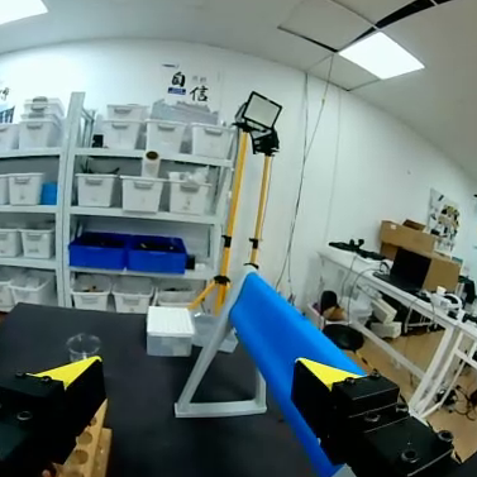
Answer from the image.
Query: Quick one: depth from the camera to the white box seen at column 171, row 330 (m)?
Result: 0.573 m
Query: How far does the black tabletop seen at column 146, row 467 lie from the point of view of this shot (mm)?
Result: 296 mm
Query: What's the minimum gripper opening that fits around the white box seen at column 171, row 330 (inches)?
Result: 4.1 in
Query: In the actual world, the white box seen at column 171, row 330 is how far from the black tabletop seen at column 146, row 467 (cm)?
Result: 31.3 cm
